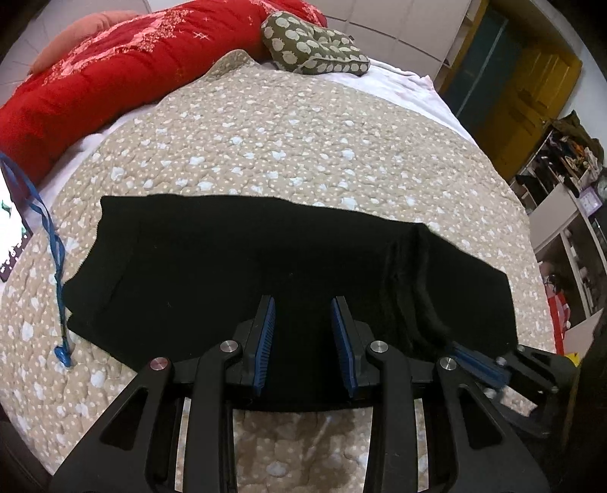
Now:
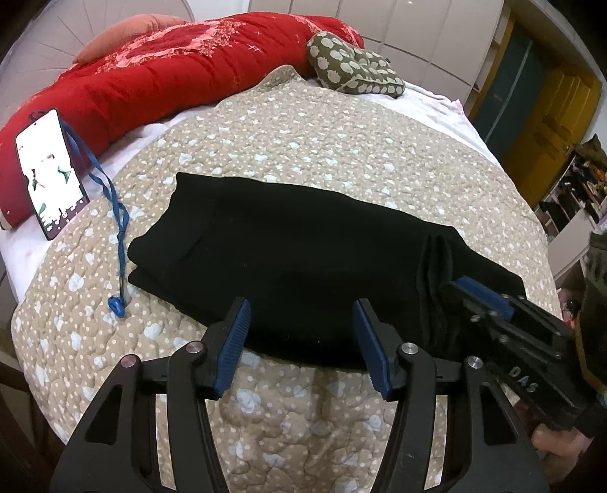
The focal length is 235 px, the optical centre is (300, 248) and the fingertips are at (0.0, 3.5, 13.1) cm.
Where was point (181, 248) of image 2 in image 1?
[105, 291]
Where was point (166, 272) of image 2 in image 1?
[91, 321]
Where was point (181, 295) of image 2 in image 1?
[114, 342]
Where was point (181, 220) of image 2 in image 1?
[106, 254]
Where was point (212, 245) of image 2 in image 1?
[135, 284]
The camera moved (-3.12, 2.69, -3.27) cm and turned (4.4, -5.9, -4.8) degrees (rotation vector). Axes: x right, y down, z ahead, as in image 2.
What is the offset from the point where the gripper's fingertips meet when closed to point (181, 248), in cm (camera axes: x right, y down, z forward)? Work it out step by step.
Same point in image 1: (105, 291)
Lens distortion: too large to triangulate
Estimated depth ≈ 15.8 cm
Right of the camera ≈ -8.8 cm
Down from the camera ≈ 0.0 cm
Offset = (right, down, depth) − fingertips = (-8.8, 0.0, 15.8) − (0.0, 3.5, 13.1) = (-8.8, -3.5, 2.7) cm
Between the fingers? no
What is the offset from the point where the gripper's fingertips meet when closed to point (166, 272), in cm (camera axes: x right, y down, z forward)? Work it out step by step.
Same point in image 1: (91, 321)
Lens distortion: too large to triangulate
Estimated depth ≈ 14.3 cm
Right of the camera ≈ -9.3 cm
Down from the camera ≈ 1.6 cm
Offset = (right, down, depth) − fingertips = (-9.3, 1.6, 14.3) − (0.0, 3.5, 13.1) = (-9.3, -1.9, 1.2) cm
Between the fingers? no
